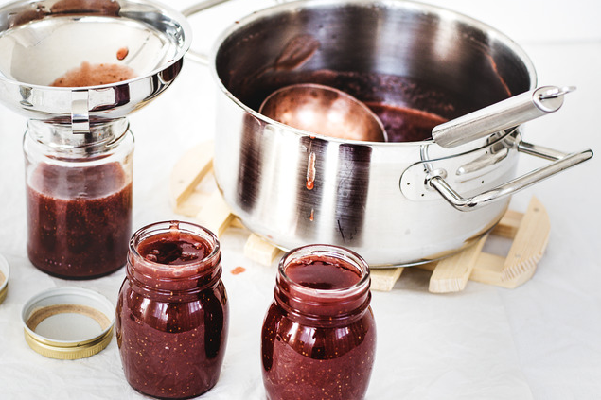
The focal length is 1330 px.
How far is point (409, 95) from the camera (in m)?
1.170
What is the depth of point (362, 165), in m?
0.923
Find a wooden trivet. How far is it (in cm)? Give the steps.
Pixel: (443, 274)
Opposite edges: (173, 198), (537, 263)
Span in the image = √((537 - 173)² + (263 - 198)²) = 370 px
Real span ≈ 29.2 cm
Depth = focal length · real span / span in the image = 1330 · 29.2 / 370 = 105.0 cm
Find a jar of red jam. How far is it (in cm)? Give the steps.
Pixel: (78, 197)
Opposite edges: (78, 278), (79, 134)
Span in the image = √((79 - 78)² + (278 - 134)²) = 144 px
Real span ≈ 10.6 cm
Depth = focal length · real span / span in the image = 1330 · 10.6 / 144 = 97.9 cm
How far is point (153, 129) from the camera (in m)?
1.217
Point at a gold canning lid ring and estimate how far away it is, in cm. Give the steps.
Pixel: (68, 306)
Opposite edges: (22, 322), (113, 321)
Span in the image = √((113 - 22)² + (322 - 321)²) = 91 px
Real span ≈ 6.5 cm
Depth = focal length · real span / span in the image = 1330 · 6.5 / 91 = 95.0 cm
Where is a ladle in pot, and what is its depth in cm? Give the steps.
Pixel: (324, 113)
Opposite edges: (265, 98), (384, 128)
Span in the image = √((384 - 265)² + (128 - 98)²) = 123 px
Real span ≈ 10.3 cm
Depth = focal length · real span / span in the image = 1330 · 10.3 / 123 = 111.4 cm
